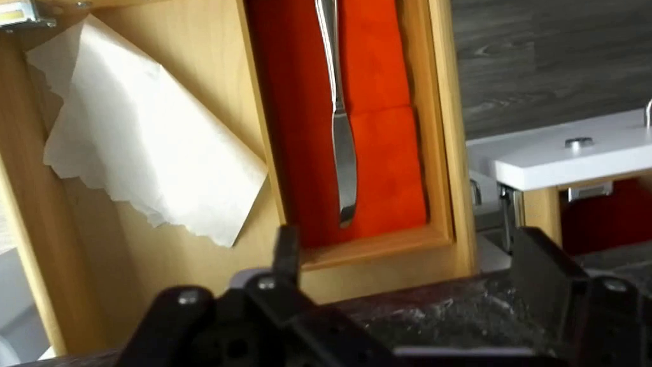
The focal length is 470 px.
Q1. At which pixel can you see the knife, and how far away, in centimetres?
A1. (339,106), 44.2 cm

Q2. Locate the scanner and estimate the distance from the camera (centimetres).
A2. I can't spot any scanner.

